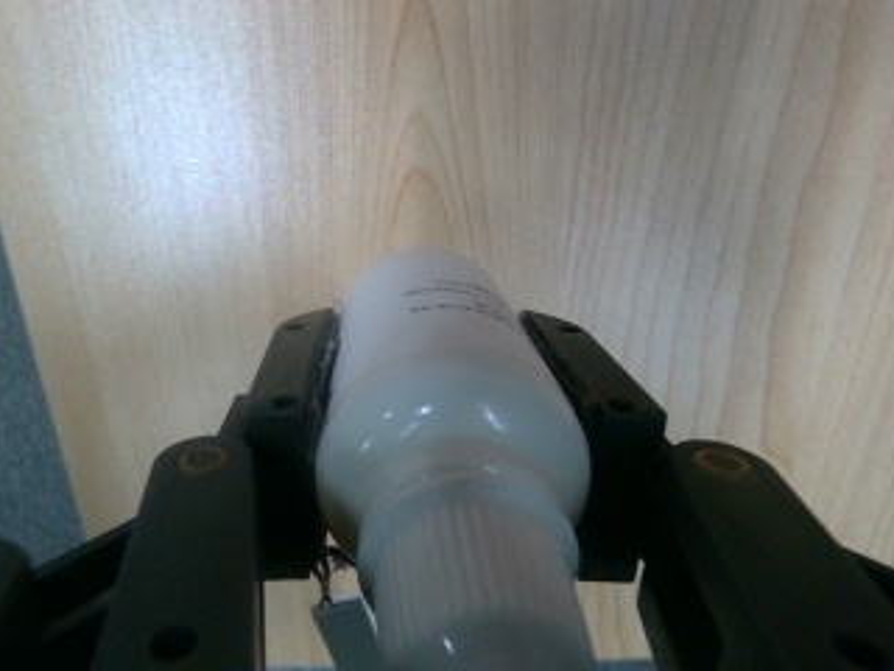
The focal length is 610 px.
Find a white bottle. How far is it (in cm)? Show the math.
Position in the image: (453, 451)
Edges: (316, 463), (587, 459)
Span in pixels = √((587 − 316)² + (463 − 459)²) = 271 px
Physical span ≈ 3.2 cm
Depth = focal length × physical span ÷ span in pixels = 610 × 3.2 ÷ 271 = 7.2 cm
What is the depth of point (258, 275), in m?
0.188
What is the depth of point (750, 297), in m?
0.190
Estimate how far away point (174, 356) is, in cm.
19.9
